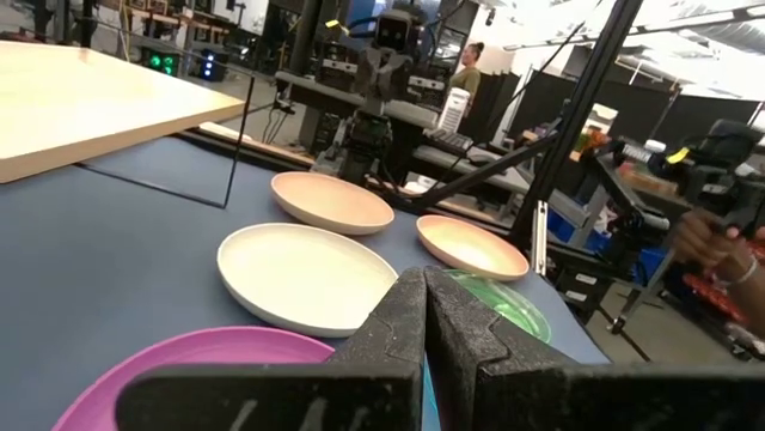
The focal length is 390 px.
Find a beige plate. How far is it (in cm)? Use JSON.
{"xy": [484, 246], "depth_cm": 67.7}
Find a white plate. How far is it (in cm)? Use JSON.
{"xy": [308, 280], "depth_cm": 40.1}
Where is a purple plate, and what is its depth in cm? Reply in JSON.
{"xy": [234, 345], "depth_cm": 27.3}
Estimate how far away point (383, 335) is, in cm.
6.6
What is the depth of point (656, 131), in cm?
339.6
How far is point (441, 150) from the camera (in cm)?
116.4
